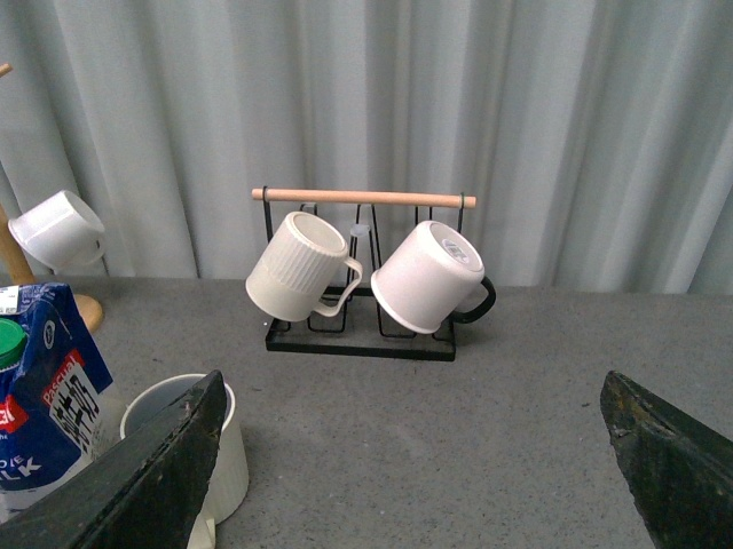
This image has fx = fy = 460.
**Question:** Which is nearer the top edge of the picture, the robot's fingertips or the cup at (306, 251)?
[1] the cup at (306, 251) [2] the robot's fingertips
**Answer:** [1]

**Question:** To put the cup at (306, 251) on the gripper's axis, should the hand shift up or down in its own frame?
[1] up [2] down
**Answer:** [2]

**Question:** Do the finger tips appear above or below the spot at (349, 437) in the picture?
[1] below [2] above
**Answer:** [2]

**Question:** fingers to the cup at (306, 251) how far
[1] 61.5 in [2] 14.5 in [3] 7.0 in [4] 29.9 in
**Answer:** [2]

